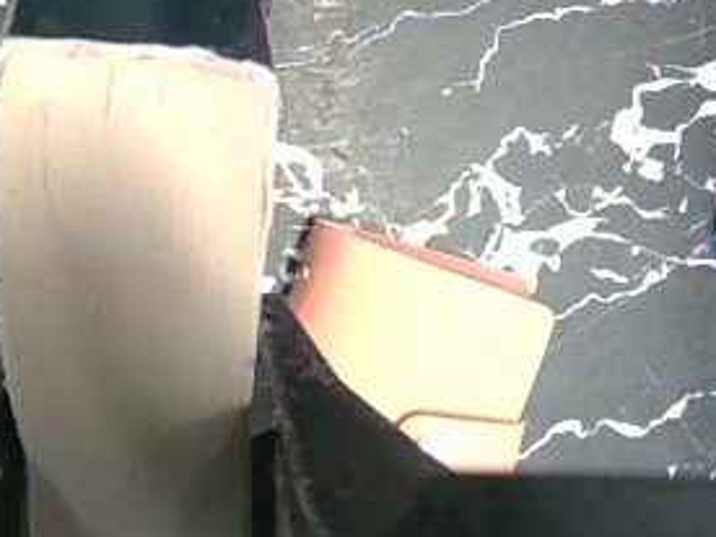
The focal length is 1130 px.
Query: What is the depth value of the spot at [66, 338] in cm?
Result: 9.1 centimeters
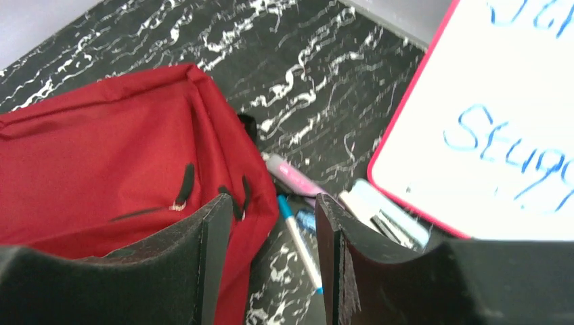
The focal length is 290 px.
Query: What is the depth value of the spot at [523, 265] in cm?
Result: 3.3 centimeters
